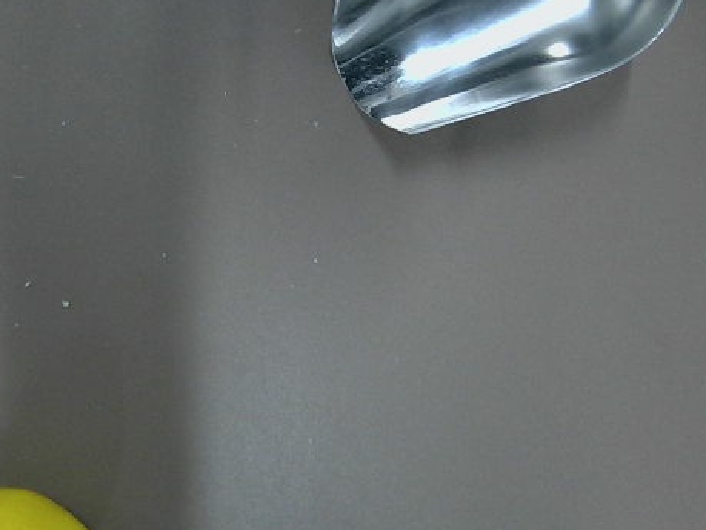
Measured in 3D, the distance from point column 477, row 332 to point column 614, row 481 is 10.2 centimeters.
The real-world distance between point column 208, row 202 and point column 89, row 46 is approximately 8.8 centimeters.
The actual distance between point column 285, row 19 and point column 80, row 464 is close to 23.3 centimeters.
Along the camera's viewing axis, point column 614, row 481 is 36.4 centimeters out.
From the lens, point column 80, row 464 is about 34.1 centimeters away.
Looking through the camera, point column 28, row 208 is about 32.1 centimeters away.
